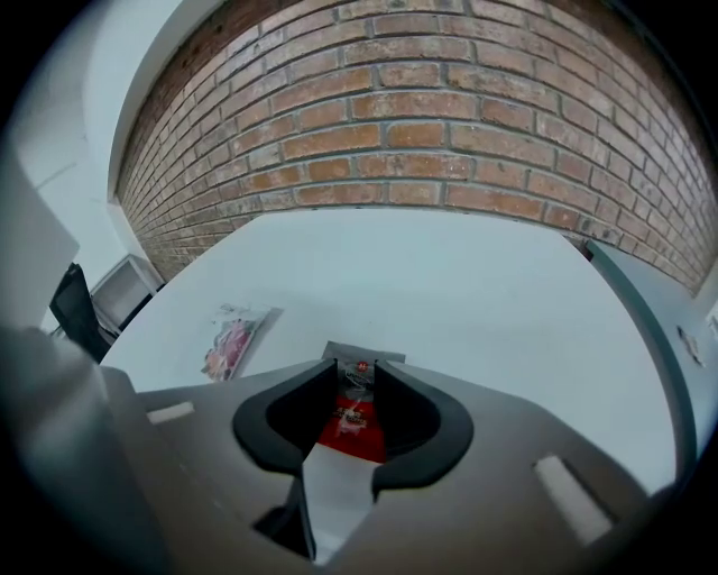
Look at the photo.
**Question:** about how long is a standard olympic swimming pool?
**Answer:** an olympic swimming pool is 50 metres long.

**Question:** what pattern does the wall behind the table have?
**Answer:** it has rows of staggered bricks with pale mortar lines between them.

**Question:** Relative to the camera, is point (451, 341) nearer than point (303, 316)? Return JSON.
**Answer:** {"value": true}

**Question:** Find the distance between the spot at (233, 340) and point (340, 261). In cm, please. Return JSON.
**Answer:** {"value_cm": 14.6}

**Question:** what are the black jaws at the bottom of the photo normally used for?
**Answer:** gripping and picking things up

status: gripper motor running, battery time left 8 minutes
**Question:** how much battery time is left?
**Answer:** 8 minutes

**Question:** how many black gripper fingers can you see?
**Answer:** there are two black gripper fingers.

